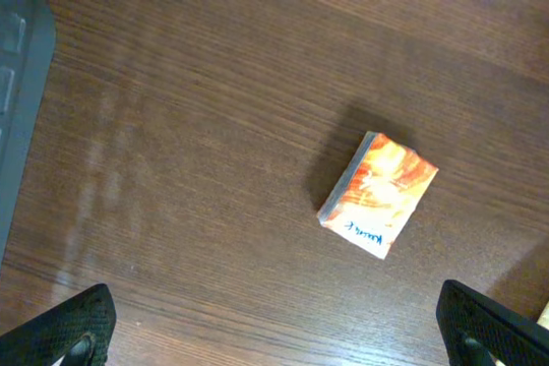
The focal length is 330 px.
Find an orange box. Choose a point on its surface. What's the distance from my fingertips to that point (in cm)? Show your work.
Where the fingertips would meet: at (274, 300), depth ≈ 9.5 cm
Orange box: at (379, 193), depth ≈ 22.1 cm
Forward = object depth - fingertip depth = 22.1 - 9.5 = 12.6 cm
Right of the fingertips ≈ 6.9 cm
Down from the fingertips ≈ -2.7 cm
Total distance = √(forward² + right² + down²) = √(12.6² + 6.9² + (-2.7)²) = 14.6 cm
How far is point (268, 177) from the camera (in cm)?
25.2
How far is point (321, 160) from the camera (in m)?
0.250
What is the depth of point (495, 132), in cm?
24.7
